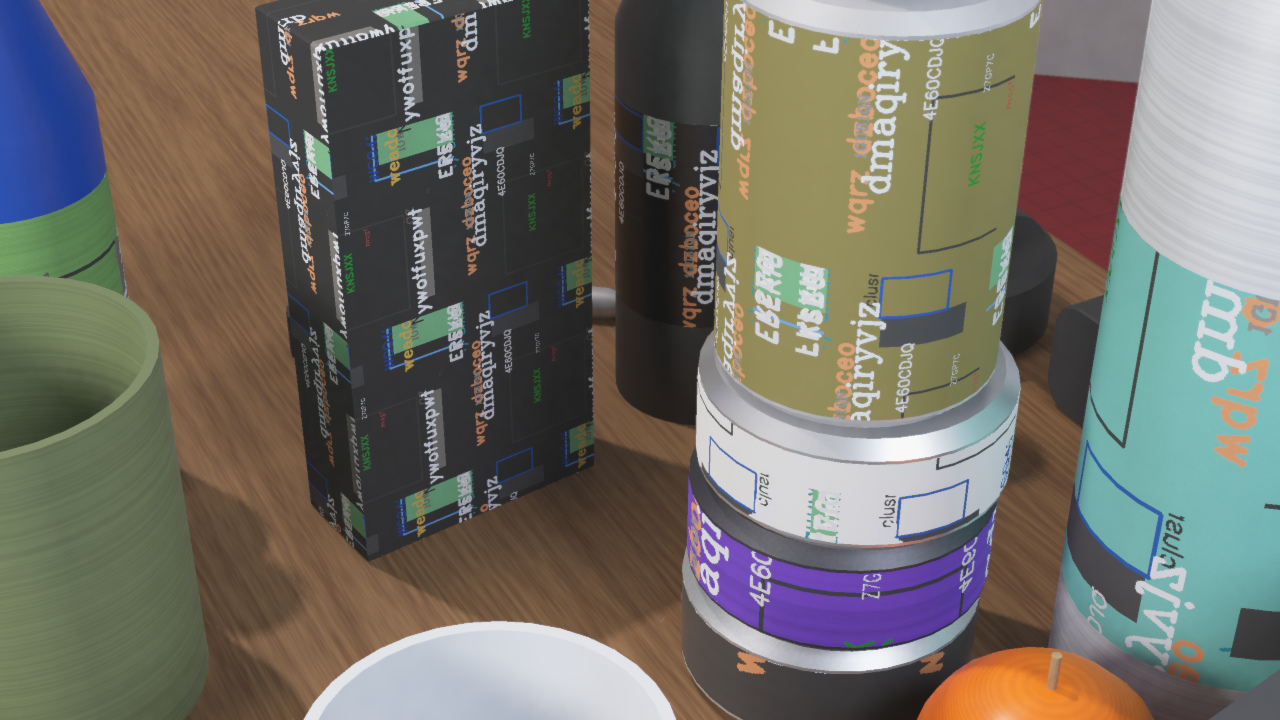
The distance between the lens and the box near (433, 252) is 546 mm.
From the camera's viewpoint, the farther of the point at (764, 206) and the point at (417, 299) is the point at (417, 299).
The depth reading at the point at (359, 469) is 566 mm.
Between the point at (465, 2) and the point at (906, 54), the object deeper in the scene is the point at (465, 2).
